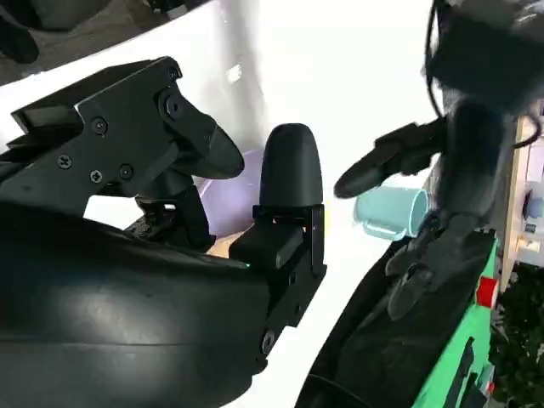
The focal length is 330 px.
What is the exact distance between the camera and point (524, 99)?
15.9cm

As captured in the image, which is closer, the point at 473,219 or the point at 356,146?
the point at 473,219

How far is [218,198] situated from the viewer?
327 mm

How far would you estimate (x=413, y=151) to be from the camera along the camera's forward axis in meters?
0.237

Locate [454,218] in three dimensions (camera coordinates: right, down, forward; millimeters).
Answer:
(116, 10, 210)

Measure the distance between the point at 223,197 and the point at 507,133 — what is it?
235mm

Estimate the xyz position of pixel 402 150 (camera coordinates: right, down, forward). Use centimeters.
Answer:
(9.4, -3.7, 23.9)

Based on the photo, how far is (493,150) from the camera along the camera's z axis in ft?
0.648

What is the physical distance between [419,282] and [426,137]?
10.2cm

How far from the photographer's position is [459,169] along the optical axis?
208mm

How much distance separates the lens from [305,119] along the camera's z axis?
1.422 ft

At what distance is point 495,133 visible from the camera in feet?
0.640

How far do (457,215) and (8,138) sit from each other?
11.83 inches

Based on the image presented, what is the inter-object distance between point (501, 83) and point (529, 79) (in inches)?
0.42

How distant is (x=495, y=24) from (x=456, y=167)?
0.084m

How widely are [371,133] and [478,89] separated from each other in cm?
38.9

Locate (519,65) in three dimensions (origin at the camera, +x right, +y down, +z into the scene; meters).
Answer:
(0.116, -0.064, 0.154)

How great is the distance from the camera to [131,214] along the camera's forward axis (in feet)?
0.959

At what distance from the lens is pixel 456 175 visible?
0.209 metres
